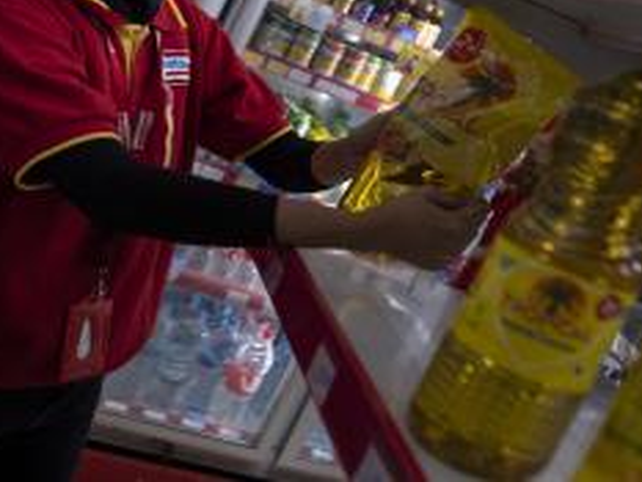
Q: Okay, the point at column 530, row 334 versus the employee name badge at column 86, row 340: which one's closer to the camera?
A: point at column 530, row 334
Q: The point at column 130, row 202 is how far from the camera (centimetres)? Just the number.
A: 159.2
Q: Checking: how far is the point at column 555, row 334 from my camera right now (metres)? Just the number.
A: 1.300
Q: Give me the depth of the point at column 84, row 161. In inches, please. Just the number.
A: 63.7
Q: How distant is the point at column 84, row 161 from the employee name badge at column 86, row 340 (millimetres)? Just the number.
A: 269
